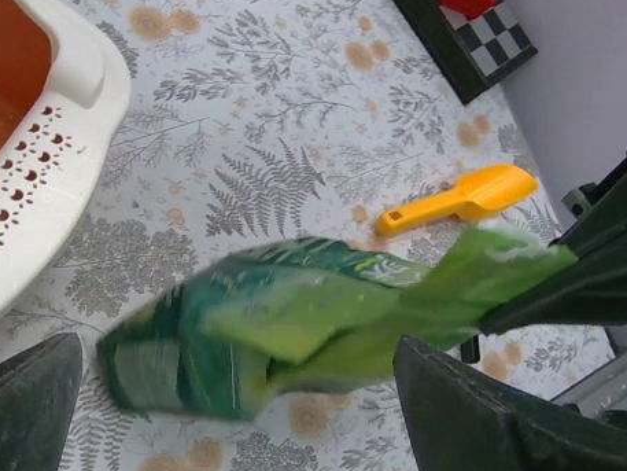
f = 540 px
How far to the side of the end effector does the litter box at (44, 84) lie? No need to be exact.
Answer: left: 13 centimeters
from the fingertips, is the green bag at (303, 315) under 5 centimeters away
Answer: no
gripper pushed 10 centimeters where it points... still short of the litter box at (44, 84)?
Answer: yes
